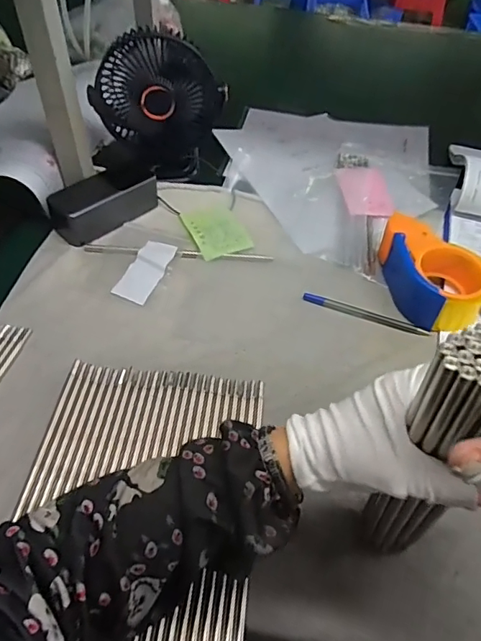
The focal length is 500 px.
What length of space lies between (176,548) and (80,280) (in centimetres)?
36.8

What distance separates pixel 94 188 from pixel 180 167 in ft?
0.455

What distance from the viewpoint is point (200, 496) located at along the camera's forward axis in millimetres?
286

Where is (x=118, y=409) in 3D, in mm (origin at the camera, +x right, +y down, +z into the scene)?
(-114, 84, 475)

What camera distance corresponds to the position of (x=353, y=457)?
0.276 m

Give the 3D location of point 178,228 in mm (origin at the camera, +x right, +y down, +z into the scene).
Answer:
(-80, -118, 653)

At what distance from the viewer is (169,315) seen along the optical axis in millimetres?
552

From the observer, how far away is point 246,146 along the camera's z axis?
775mm

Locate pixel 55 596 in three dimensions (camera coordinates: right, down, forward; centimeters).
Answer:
(-9.7, 14.4, 26.5)

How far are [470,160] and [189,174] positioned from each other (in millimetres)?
383

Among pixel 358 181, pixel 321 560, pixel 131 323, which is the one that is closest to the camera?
pixel 321 560

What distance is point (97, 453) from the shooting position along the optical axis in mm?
448

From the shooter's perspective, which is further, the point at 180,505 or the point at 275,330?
the point at 275,330

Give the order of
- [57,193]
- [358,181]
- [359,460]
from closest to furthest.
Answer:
[359,460] < [57,193] < [358,181]

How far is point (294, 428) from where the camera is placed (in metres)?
0.300

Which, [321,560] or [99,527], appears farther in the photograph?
[321,560]

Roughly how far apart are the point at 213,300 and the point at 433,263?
0.808ft

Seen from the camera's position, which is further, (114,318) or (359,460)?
(114,318)

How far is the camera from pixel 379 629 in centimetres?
36.2

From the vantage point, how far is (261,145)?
782 millimetres

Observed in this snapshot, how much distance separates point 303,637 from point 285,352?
0.840 ft

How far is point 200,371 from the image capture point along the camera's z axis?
50.5 cm

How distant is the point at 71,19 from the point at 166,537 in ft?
3.104
